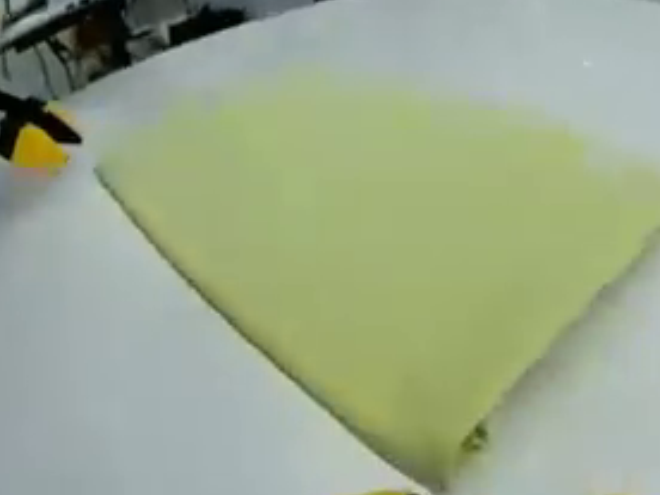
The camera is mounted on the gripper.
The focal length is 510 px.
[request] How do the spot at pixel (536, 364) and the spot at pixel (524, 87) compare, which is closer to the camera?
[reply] spot at pixel (536, 364)
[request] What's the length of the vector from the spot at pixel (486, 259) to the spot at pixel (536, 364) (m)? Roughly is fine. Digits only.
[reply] 0.06
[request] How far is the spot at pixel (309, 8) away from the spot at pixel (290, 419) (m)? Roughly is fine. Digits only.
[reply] 0.84
